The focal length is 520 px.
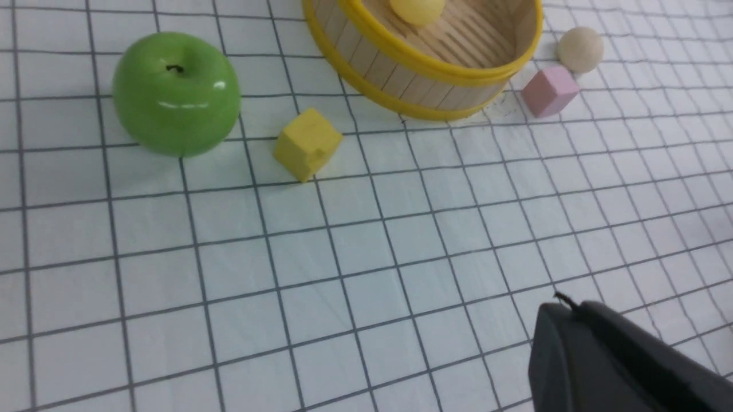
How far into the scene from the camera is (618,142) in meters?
0.599

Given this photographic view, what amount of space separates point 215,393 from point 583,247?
1.189ft

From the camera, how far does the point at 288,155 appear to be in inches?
15.43

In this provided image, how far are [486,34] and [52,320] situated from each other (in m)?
0.447

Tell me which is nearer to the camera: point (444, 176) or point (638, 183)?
point (444, 176)

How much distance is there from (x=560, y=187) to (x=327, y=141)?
0.265 m

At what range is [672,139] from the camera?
646 millimetres

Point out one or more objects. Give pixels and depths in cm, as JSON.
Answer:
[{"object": "basket", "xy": [424, 71], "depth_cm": 42.2}]

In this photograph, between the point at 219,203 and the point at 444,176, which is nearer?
the point at 219,203

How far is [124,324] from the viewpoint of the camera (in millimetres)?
318

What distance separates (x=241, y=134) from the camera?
404mm

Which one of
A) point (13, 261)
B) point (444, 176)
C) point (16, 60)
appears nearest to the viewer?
point (13, 261)

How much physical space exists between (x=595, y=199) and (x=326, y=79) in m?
0.303

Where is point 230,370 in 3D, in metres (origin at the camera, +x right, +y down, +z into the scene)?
(-0.088, 0.101, 0.330)

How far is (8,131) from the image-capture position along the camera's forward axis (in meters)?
0.338

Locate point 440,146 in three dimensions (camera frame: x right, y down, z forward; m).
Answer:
(0.066, -0.061, 0.482)

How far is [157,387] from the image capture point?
0.311m

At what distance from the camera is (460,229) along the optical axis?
45.0cm
